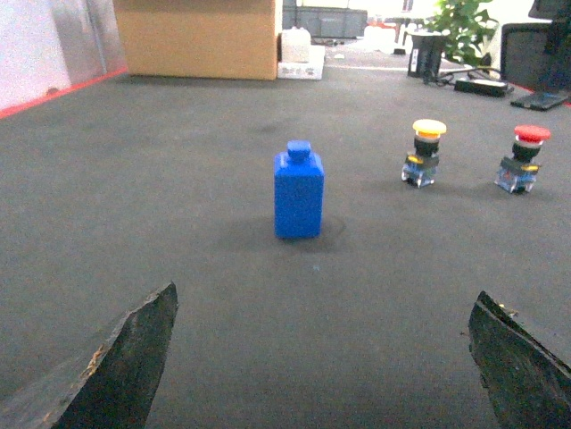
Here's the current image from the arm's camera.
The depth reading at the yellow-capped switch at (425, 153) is 45cm.
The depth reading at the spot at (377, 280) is 32cm.
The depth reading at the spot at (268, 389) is 23cm.
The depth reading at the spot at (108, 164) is 52cm.
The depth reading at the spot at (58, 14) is 93cm.
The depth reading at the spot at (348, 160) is 55cm.
